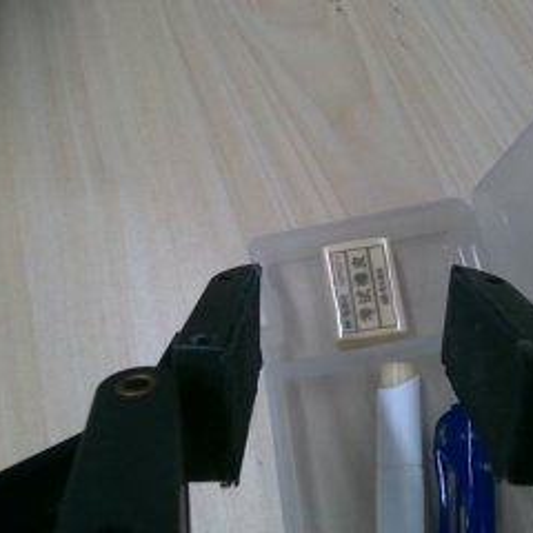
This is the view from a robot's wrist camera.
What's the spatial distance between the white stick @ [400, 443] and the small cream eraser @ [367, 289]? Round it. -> As the crow flies, the white stick to the small cream eraser is 5 cm.
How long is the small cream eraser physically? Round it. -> Physically, the small cream eraser is about 3 cm in length.
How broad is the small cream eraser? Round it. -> The real-world width of the small cream eraser is close to 2 cm.
